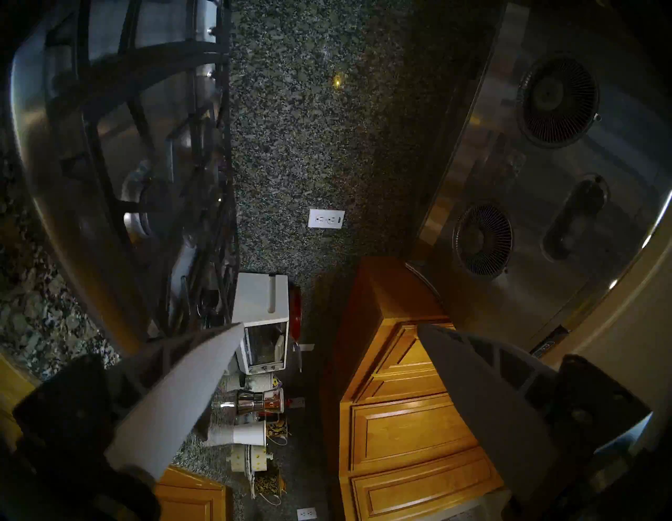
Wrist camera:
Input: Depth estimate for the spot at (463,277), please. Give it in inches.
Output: about 28.4 inches
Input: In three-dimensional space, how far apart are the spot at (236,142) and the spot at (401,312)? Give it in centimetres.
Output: about 66.5 centimetres
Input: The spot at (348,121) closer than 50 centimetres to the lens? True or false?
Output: false
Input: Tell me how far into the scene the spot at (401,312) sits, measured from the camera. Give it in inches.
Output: about 30.5 inches
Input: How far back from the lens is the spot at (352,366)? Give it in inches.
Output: about 40.7 inches
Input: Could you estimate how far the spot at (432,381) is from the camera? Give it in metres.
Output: about 1.158 metres
